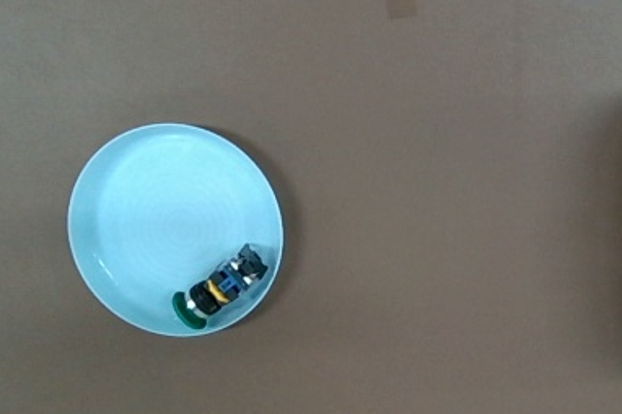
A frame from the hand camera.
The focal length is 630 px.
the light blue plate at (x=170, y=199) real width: 183 millimeters
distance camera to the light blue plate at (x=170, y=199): 546 millimeters
